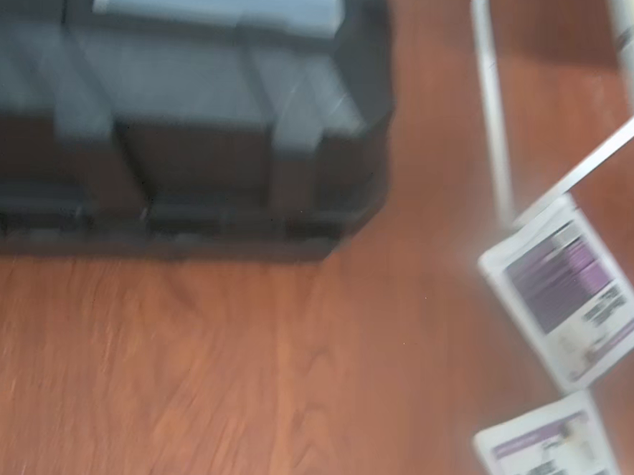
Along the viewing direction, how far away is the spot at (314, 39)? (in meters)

Maybe 0.179 meters.

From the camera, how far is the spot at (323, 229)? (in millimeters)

Maybe 236 millimeters.

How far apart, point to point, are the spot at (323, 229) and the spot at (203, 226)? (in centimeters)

My estimate is 5.5 centimeters.

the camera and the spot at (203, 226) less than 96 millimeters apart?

No

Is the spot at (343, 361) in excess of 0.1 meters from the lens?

Yes

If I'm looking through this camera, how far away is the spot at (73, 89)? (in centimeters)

Maybe 17.4 centimeters.

